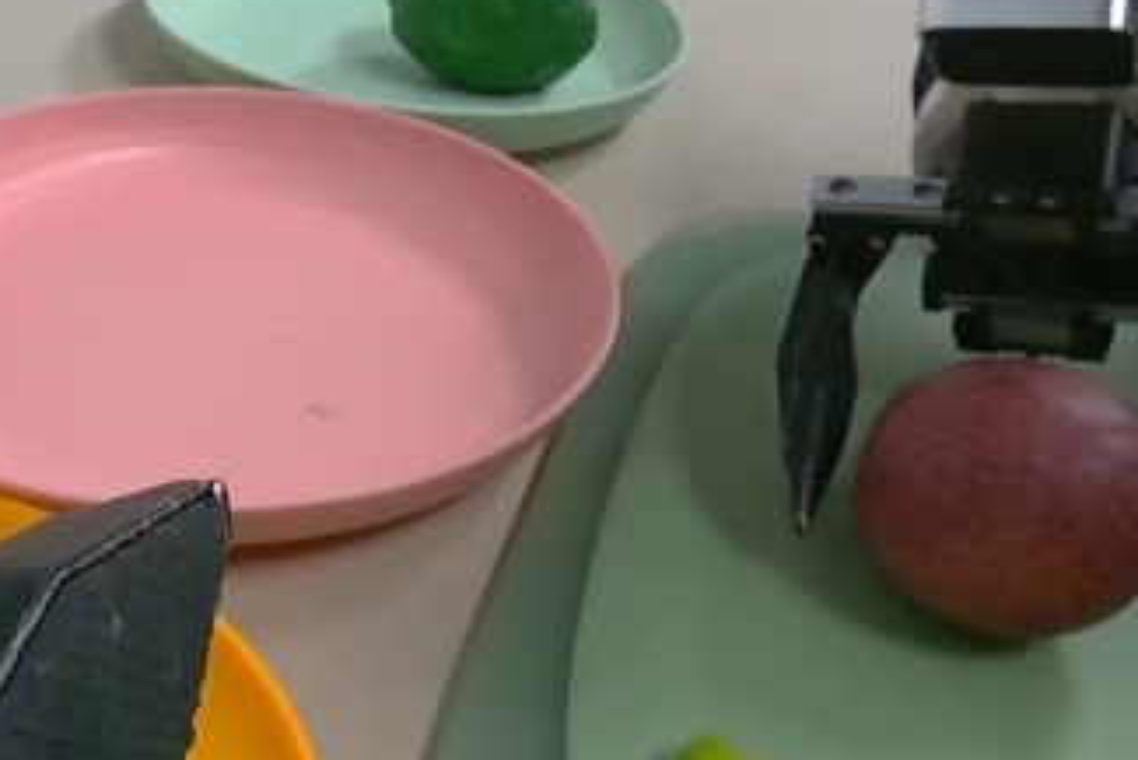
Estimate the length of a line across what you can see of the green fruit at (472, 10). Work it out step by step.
Actual size ≈ 6.9 cm
Endpoints: (393, 10), (593, 10)
Size in pixels = 593 − 393 = 200 px
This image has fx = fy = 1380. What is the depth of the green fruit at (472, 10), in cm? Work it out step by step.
Distance = focal length × actual size / size in pixels = 1380 × 6.9 / 200 = 47.6 cm
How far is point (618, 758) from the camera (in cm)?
24.7
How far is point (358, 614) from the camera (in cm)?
27.4
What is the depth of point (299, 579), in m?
0.280
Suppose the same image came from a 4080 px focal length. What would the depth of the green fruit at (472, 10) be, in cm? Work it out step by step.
Distance = focal length × actual size / size in pixels = 4080 × 6.9 / 200 = 140.8 cm
